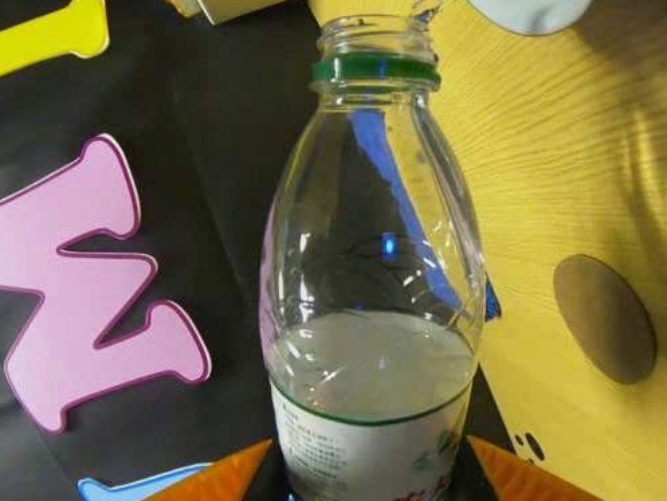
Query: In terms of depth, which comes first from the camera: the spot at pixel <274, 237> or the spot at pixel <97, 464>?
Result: spot at pixel <274, 237>
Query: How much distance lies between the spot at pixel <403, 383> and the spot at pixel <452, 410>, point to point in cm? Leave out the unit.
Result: 2.0
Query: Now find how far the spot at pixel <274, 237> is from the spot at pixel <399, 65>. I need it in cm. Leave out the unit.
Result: 5.4
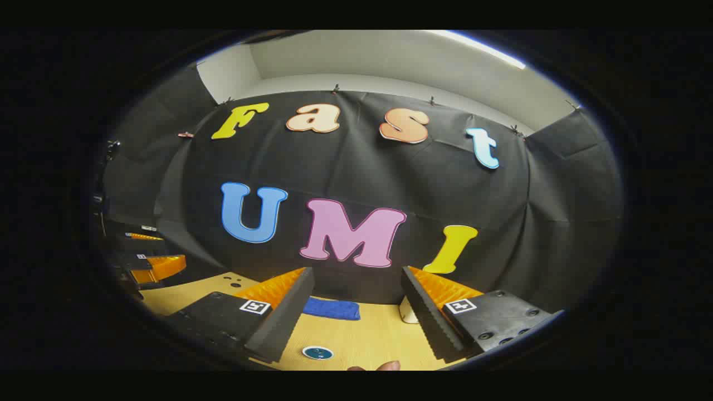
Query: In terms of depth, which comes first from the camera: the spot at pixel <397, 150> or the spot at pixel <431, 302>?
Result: spot at pixel <431, 302>
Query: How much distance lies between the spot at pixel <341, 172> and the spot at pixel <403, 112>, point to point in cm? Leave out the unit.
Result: 42.9
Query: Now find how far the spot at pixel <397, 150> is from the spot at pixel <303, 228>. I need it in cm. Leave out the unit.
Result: 50.2
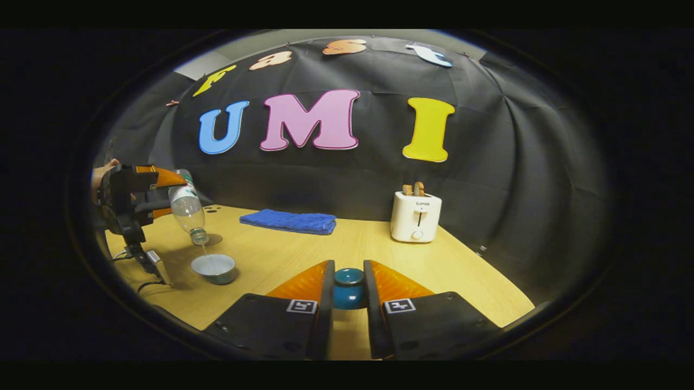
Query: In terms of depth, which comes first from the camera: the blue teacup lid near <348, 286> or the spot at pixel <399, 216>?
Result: blue teacup lid near <348, 286>
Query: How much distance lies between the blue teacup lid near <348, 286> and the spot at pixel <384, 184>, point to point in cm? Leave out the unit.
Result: 51.2
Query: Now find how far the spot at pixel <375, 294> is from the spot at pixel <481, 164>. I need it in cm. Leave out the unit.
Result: 72.8
